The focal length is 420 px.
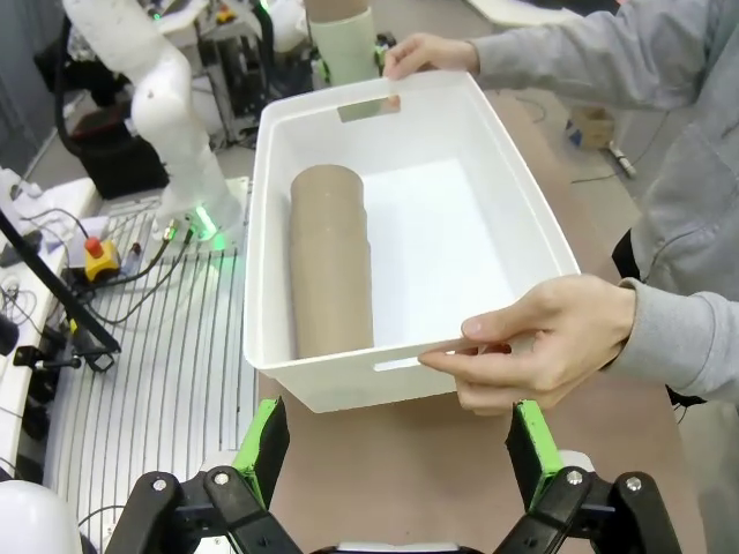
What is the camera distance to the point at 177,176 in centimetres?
77.8

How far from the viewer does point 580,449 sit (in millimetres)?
480

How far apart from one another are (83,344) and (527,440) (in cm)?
87.5

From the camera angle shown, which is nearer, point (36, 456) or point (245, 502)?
point (245, 502)

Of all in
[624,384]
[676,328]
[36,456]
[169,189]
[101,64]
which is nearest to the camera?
[676,328]

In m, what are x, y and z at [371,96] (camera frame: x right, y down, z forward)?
(0.001, -0.244, 0.483)

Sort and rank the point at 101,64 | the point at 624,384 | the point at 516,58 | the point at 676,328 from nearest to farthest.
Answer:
the point at 676,328 → the point at 516,58 → the point at 624,384 → the point at 101,64

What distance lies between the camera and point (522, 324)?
9.66 inches

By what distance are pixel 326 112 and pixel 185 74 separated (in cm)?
35.0

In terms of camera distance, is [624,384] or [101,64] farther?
[101,64]

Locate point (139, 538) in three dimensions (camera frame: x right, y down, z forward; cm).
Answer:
(-4.9, 5.2, 6.8)

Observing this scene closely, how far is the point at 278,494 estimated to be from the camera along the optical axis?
0.473 meters

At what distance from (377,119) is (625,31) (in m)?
0.361

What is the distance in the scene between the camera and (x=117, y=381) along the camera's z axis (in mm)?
714

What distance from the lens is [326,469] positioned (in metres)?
0.492

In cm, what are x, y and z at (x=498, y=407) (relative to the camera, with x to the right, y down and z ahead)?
(8.5, 7.8, 26.3)

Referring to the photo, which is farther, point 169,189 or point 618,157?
point 618,157

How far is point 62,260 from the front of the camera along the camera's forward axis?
2.540 feet

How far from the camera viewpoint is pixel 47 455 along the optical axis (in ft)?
2.016

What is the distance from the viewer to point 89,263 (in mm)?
821

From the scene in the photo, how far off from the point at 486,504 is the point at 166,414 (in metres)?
0.561

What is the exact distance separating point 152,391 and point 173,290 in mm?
233

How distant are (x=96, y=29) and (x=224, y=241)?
0.536 metres
